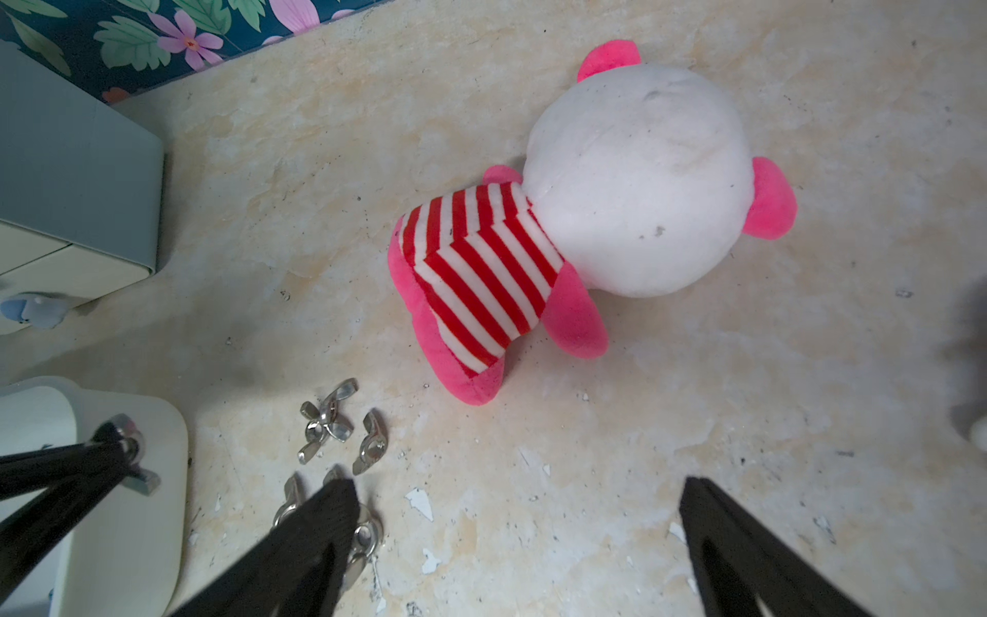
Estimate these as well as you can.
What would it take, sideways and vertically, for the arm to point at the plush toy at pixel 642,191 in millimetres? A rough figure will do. 56 right, 62 up
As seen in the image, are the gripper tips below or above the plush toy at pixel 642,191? below
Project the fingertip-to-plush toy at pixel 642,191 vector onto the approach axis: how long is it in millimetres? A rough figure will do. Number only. 86
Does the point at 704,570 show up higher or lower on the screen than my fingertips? lower
